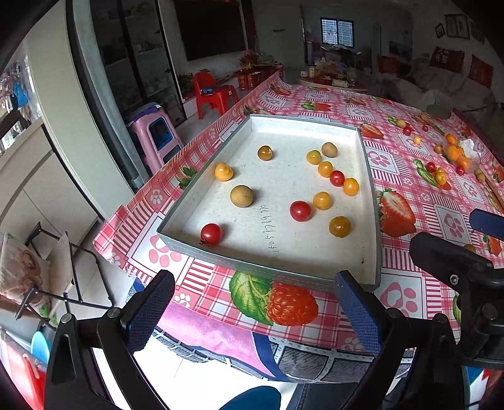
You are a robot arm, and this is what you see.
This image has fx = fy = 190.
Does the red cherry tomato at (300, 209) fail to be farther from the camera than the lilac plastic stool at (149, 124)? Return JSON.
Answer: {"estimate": "yes"}
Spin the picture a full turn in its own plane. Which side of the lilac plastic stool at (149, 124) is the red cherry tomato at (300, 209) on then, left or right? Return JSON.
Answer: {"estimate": "right"}
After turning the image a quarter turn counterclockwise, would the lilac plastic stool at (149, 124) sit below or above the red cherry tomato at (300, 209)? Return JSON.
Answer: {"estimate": "below"}
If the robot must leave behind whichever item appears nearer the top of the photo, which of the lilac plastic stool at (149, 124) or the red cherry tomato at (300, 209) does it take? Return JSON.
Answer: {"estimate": "the red cherry tomato"}
